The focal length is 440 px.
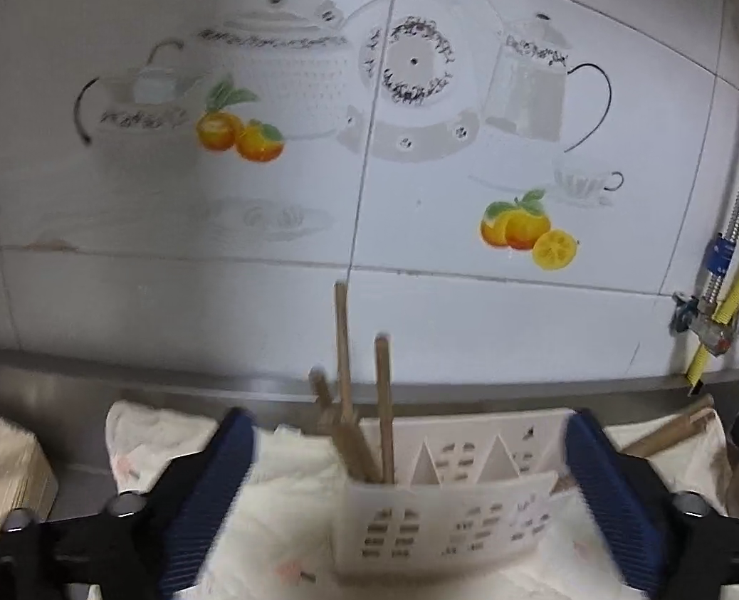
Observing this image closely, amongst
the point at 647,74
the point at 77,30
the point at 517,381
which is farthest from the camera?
the point at 517,381

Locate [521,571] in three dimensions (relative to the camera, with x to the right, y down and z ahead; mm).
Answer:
(134, 252, 329)

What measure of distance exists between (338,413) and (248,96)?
0.736ft

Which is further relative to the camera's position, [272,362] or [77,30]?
[272,362]

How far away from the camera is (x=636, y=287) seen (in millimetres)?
393

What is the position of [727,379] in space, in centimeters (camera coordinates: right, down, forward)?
(50.4, 11.6, 46.2)

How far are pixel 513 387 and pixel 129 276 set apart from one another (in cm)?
36.9

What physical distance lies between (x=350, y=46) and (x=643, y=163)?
0.913 ft

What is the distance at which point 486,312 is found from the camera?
15.00 inches

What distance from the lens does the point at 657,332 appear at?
0.43m

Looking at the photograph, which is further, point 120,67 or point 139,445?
point 139,445

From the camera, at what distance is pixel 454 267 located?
1.174 ft

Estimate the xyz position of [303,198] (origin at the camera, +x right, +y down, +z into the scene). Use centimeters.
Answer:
(-4.9, -7.5, 31.7)

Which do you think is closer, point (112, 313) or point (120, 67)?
point (120, 67)

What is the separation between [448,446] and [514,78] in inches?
11.43

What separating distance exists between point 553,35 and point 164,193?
325 mm

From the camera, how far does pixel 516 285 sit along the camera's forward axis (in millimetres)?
373

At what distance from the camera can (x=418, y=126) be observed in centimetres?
30.2

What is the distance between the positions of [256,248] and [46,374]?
0.24 m

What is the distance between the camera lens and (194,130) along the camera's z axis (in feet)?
0.93

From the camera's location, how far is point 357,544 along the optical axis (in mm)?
285

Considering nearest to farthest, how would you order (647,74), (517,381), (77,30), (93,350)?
(77,30)
(647,74)
(93,350)
(517,381)

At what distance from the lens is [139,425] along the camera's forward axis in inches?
12.75
